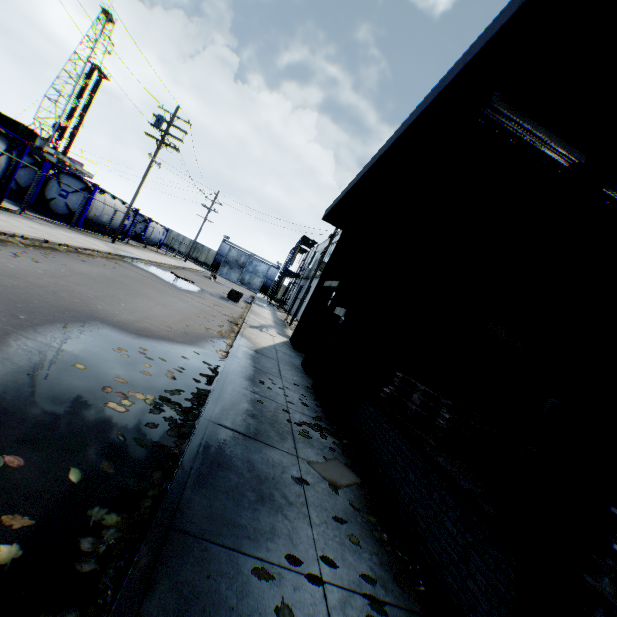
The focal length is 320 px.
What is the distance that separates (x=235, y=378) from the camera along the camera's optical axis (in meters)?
6.58

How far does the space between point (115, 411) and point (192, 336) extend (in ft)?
16.8

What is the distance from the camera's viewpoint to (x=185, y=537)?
8.06 feet

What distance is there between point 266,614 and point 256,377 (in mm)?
5255

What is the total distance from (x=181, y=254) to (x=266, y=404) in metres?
57.0

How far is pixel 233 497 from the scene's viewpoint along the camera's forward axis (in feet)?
10.3

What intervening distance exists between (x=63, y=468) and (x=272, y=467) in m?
2.17

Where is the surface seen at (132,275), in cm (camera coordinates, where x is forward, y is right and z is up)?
(1390, -771, 144)

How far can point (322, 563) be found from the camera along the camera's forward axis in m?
2.87

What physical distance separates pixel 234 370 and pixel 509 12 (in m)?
6.90

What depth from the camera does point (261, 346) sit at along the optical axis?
1114 centimetres

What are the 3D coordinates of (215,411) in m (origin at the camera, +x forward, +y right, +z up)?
(4.73, -1.38, -1.53)

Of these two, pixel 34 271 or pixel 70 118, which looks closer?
pixel 34 271

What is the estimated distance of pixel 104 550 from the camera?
7.46 ft

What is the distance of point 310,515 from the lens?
3.44 m

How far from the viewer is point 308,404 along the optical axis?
723 cm

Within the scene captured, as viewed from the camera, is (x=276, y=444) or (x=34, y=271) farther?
(x=34, y=271)

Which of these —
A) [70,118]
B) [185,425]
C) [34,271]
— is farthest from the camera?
[70,118]

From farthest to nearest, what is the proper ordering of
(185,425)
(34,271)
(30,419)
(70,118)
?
1. (70,118)
2. (34,271)
3. (185,425)
4. (30,419)

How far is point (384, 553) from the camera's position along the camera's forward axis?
3422mm

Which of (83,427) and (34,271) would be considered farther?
(34,271)

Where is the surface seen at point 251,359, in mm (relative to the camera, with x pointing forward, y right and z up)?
(8715, -1561, -1393)

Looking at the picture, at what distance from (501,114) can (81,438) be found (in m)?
6.56
